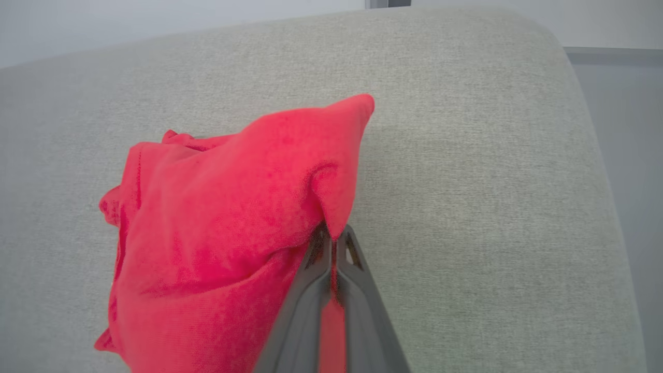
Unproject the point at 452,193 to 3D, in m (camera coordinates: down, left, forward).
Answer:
(0.005, -0.090, 0.186)

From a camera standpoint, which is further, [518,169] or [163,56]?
[163,56]

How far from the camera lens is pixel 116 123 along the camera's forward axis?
0.269 m

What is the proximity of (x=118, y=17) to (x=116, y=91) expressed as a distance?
30.9 cm

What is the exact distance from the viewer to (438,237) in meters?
0.179

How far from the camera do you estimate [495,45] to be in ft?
0.730

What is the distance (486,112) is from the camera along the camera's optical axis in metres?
0.202

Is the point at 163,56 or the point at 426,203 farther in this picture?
the point at 163,56

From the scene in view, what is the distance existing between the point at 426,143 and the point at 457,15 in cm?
14.8

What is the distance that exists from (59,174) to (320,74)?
289 millimetres

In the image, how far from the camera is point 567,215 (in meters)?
0.169

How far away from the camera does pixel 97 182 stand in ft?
0.794

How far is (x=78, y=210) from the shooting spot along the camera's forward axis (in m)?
0.234

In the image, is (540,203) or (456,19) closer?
(540,203)

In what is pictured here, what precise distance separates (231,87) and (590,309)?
0.336 m

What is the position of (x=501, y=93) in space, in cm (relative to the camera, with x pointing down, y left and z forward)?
(-7.8, -14.1, 20.6)

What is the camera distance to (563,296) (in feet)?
0.508

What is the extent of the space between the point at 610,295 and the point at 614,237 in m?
0.038

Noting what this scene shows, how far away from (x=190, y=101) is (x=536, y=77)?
1.063ft

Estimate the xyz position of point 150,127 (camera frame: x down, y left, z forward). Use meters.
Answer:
(-0.062, 0.186, 0.259)

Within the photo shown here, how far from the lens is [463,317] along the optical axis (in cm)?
16.0
